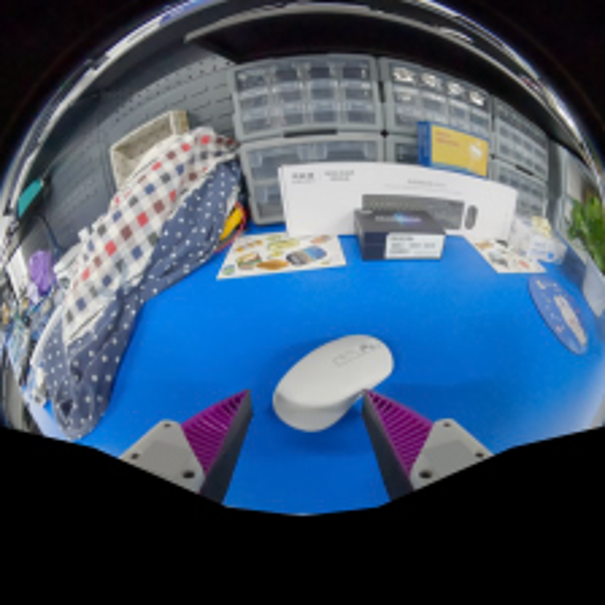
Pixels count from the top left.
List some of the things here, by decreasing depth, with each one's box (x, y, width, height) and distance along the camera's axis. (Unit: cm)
sticker sheet: [219, 232, 127, 46]; 41.0 cm
plastic drawer cabinet: [240, 135, 144, 89]; 40.1 cm
plastic drawer cabinet: [384, 135, 35, 30]; 35.9 cm
small black box: [354, 211, 92, 48]; 32.9 cm
blue and yellow box: [419, 122, 70, 56]; 29.2 cm
checkered cloth: [62, 127, 173, 219]; 28.0 cm
white computer mouse: [273, 335, 121, 97]; 19.0 cm

